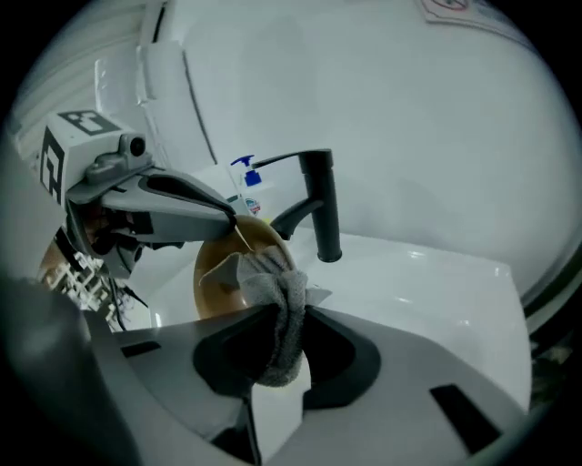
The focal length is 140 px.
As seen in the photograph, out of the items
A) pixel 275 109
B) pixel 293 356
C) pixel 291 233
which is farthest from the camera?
pixel 275 109

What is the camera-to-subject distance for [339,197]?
26.8 centimetres

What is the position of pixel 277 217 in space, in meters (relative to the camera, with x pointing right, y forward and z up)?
(-0.015, 0.152, 0.018)

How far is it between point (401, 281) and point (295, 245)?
0.214m

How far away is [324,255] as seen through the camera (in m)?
0.235

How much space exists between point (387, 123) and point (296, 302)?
0.263 m

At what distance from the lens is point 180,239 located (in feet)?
0.274

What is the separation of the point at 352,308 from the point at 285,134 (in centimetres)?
34.8

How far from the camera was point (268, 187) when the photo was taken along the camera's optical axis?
23.5 centimetres

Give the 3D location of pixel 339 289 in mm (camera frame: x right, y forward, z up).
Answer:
(75, 198, -87)

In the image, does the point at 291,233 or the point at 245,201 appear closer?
the point at 291,233

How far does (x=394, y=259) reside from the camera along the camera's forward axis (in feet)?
0.637

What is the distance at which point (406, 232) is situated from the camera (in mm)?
212

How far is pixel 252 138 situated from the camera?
12.64 inches

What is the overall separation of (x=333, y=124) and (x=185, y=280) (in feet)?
1.662

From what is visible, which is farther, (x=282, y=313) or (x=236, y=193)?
(x=236, y=193)

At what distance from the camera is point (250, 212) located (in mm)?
284
